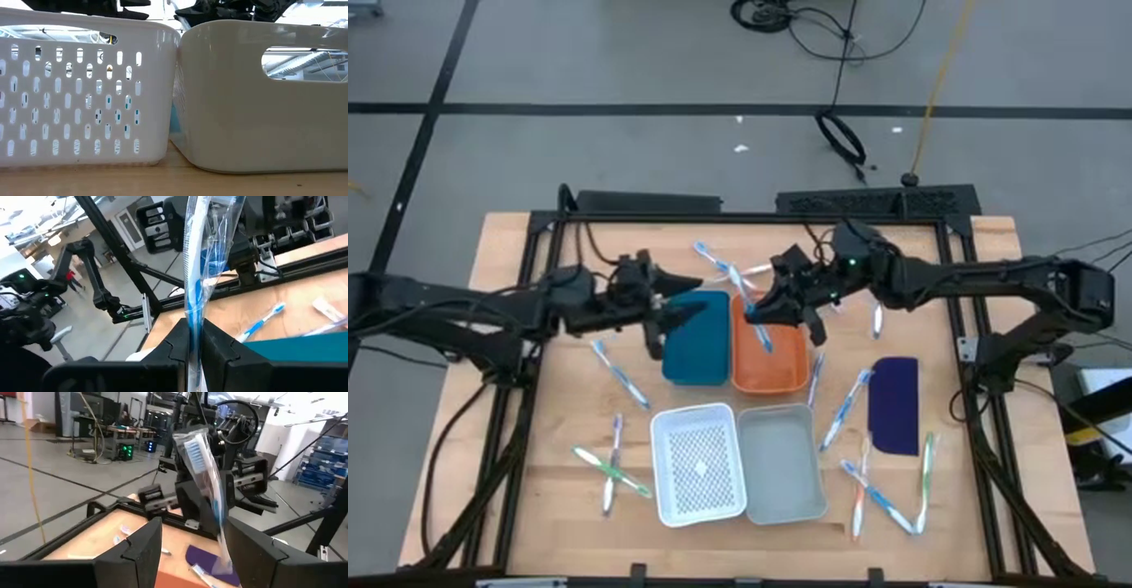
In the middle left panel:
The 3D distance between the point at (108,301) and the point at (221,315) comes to 517 mm.
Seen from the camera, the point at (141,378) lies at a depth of 35 mm.
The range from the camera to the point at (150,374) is 34 mm.
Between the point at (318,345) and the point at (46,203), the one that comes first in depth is the point at (318,345).
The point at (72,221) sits 4737 mm from the camera.
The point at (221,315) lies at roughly 524 mm from the camera.
